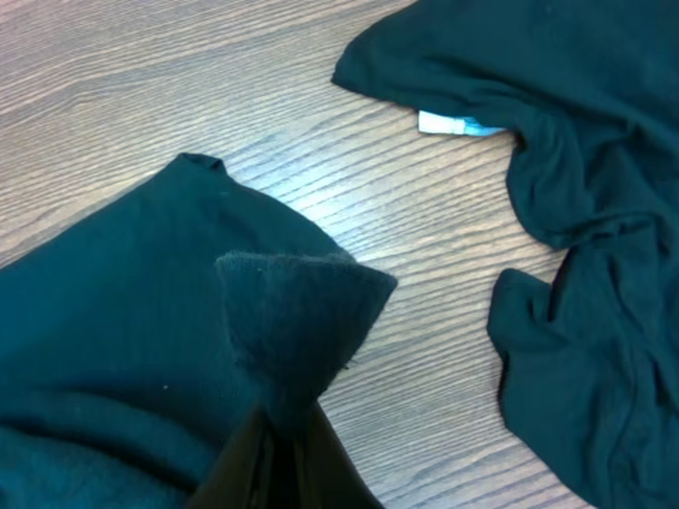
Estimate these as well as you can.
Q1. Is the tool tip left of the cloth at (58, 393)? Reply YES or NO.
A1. NO.

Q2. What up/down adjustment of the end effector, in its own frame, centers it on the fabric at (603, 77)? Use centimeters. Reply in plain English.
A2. For the arm to point straight at the fabric at (603, 77), its up/down shift in gripper coordinates is 5.0 cm up.

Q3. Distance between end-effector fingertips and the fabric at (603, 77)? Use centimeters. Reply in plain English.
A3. The straight-line distance between the gripper tips and the fabric at (603, 77) is 37.3 cm.

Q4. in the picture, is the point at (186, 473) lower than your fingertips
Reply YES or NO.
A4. YES.

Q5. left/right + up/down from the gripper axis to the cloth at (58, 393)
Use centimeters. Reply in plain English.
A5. To center the cloth at (58, 393) on the tool axis, the gripper moves 17.4 cm left and 17.3 cm down.

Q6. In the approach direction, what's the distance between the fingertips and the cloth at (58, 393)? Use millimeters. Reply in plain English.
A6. The approach depth from the fingertips to the cloth at (58, 393) is about 201 mm.

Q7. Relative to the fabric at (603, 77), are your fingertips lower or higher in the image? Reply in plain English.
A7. The fingertips are lower in the image.

